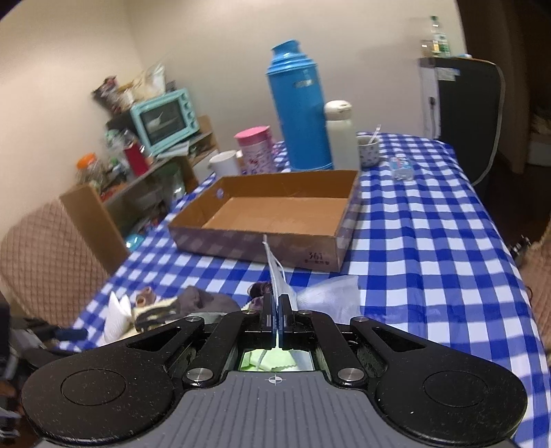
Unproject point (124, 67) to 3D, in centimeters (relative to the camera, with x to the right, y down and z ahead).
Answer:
(-96.3, -109.4, 116.9)

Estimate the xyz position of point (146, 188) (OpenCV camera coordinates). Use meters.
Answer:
(-0.711, -0.277, 1.291)

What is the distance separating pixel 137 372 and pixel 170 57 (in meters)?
1.737

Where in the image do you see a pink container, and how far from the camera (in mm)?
(255, 148), 660 mm

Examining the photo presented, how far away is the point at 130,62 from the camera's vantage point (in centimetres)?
120.1

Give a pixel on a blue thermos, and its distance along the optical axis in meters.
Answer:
(300, 110), 0.548 meters

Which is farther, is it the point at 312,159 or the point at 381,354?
the point at 312,159

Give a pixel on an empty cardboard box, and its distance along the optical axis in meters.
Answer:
[276, 214], 0.537 meters

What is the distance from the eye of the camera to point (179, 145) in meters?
1.286

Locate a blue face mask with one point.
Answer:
[276, 276]

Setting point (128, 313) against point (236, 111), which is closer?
point (128, 313)

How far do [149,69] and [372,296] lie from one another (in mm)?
1738

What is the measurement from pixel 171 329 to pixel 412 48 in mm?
1372

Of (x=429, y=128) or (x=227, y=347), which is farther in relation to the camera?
(x=429, y=128)

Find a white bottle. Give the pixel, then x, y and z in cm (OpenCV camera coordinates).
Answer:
[341, 134], at (15.0, -23.3, 53.5)

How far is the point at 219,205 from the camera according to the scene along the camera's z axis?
61.9 cm

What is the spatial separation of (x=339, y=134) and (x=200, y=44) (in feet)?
3.924

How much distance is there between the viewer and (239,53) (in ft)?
3.679

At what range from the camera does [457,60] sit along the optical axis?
593 millimetres

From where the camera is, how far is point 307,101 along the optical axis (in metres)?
0.534

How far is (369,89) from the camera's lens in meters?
1.051

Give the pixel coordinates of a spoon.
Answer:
(375, 134)

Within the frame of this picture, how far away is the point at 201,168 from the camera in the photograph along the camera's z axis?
140.0 centimetres
